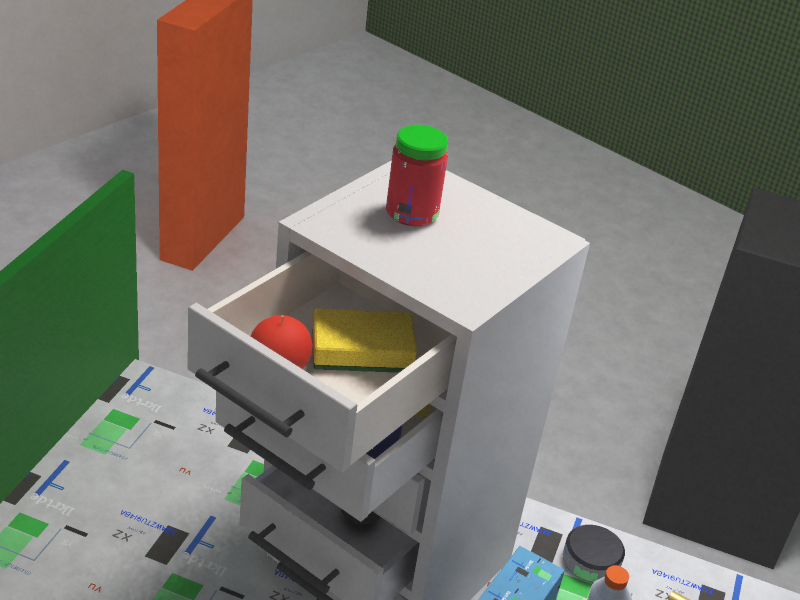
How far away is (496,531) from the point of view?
5.248 ft

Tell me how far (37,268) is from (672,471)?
182.1 cm

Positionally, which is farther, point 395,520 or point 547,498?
point 547,498

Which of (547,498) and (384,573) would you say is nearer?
(384,573)

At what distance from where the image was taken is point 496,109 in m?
4.788

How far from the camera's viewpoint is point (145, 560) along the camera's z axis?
1639mm

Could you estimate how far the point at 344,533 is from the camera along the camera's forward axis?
155.0cm

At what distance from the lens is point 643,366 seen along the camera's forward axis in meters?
3.573

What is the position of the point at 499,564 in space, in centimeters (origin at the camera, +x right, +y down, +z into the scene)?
(14.0, 37.3, 168.1)

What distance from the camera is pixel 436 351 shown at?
125.0 cm

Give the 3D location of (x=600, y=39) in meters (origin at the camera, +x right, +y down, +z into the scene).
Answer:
(0.748, -0.972, 4.452)

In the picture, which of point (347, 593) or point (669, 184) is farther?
point (669, 184)

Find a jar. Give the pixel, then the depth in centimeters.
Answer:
[417, 175], 132.3 centimeters

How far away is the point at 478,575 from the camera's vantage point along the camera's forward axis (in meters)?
1.625

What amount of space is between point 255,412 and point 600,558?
71.0 cm

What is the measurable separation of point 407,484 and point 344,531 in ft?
0.680

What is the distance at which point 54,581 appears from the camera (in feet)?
5.228

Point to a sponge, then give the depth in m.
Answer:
(363, 340), 1.311 m

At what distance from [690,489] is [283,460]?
6.164ft
